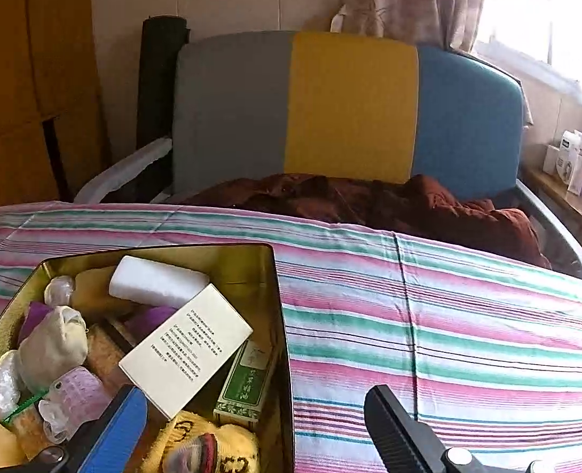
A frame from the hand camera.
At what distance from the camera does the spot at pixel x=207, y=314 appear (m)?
I'd say 0.226 meters.
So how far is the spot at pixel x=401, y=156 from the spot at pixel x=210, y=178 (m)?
About 0.595 meters apart.
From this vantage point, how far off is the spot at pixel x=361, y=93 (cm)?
That's 88.2 centimeters.
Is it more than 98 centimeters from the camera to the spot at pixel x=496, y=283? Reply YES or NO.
NO
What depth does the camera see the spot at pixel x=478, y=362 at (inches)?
About 11.0 inches from the camera.
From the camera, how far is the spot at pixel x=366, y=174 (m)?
It's about 0.944 meters away.
